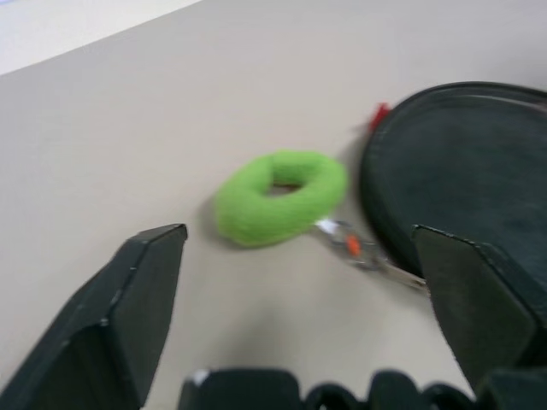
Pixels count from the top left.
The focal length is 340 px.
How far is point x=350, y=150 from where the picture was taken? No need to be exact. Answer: 23 cm
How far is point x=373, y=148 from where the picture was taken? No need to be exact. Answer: 21 cm
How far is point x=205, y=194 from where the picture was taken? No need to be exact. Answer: 21 cm
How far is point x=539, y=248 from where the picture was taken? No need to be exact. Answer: 17 cm
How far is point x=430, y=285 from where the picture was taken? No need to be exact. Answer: 10 cm
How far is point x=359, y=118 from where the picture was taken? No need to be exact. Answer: 25 cm
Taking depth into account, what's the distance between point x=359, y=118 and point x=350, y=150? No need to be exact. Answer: 4 cm
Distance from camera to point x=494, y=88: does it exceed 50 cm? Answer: no
